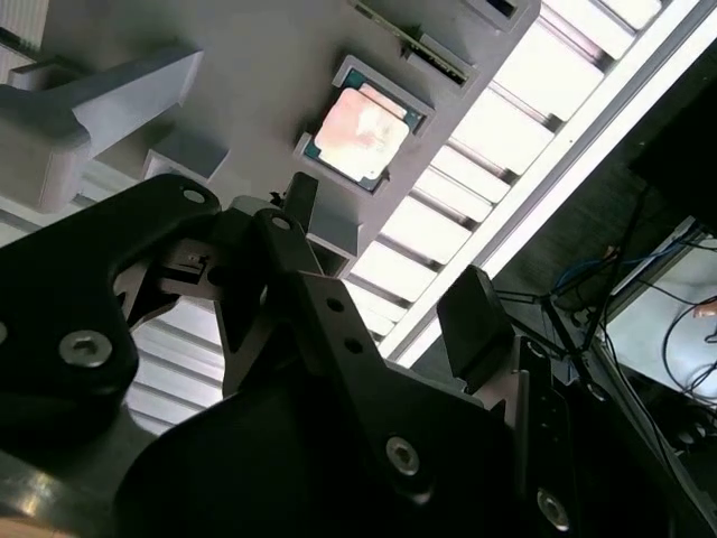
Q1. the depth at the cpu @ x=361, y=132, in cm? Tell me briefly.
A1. Close to 24.7 cm.

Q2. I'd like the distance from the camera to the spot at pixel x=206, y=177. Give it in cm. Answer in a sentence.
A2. The depth is 23.8 cm.

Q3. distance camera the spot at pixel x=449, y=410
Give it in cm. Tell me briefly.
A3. Approximately 8.4 cm.

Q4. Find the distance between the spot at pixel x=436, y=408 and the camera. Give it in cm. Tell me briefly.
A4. 8.2 cm from the camera.

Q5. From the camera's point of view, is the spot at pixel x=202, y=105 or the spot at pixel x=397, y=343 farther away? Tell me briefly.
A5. The spot at pixel x=397, y=343, I'd say.

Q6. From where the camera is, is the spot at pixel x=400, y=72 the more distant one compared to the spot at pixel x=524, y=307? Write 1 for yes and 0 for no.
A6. 0

